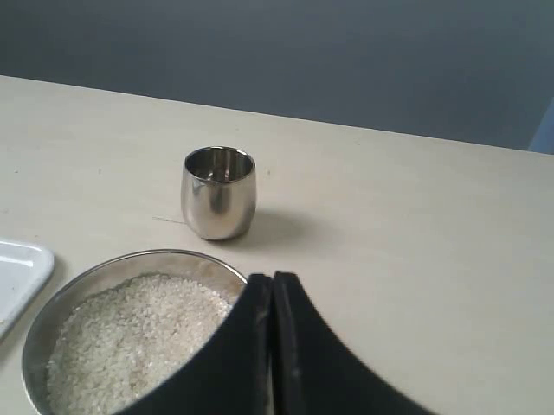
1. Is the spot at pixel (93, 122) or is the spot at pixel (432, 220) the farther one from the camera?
the spot at pixel (93, 122)
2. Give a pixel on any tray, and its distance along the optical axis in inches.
(20, 268), 14.5 in
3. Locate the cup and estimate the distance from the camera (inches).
(218, 191), 14.9 in
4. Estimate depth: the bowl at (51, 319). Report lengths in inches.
10.4 in
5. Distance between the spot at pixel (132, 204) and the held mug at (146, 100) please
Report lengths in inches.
The camera can't see the held mug from here.
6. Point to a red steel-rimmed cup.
This photo doesn't show any red steel-rimmed cup.
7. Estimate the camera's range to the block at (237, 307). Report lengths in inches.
I can't spot any block.
